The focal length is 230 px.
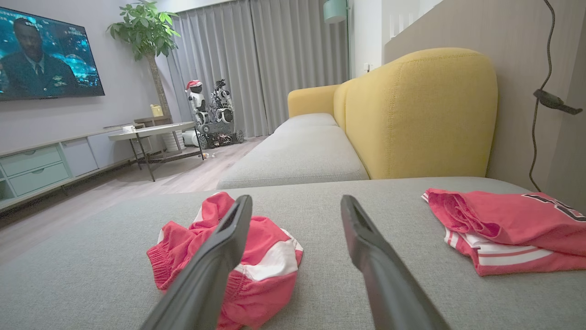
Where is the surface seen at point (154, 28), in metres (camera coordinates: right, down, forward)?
(-1.809, -2.015, 2.854)

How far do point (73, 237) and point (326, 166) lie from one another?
702 millimetres

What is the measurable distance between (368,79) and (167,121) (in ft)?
9.993

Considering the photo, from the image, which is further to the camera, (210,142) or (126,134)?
(210,142)

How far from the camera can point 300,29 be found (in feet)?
11.133

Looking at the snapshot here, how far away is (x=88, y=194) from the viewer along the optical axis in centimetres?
197.6

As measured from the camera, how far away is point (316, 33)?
3394mm

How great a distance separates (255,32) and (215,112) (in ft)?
4.570

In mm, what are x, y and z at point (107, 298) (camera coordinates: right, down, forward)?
(-253, 156, 296)

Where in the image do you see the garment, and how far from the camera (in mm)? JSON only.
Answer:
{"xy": [261, 261], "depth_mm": 246}

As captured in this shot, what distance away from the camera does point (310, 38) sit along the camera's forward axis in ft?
11.231

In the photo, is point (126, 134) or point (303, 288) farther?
point (126, 134)

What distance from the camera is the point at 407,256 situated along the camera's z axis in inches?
11.69

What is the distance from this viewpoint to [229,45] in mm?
3574

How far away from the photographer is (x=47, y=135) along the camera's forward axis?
1.934m

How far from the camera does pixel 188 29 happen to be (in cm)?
354.2

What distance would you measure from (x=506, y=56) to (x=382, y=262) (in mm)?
812
